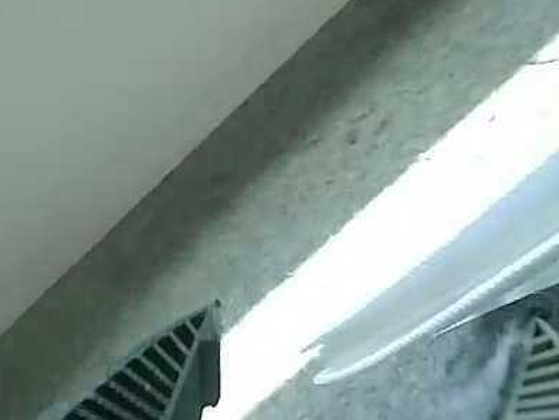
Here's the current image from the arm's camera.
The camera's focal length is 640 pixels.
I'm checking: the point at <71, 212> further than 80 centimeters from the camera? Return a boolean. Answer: false
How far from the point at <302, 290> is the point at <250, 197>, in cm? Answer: 10.2 centimeters
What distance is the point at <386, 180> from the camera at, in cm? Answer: 39.6 centimeters
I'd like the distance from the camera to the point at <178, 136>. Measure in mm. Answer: 542 millimeters
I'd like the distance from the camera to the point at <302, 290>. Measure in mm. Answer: 385 millimeters
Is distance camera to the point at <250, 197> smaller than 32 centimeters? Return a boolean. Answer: false
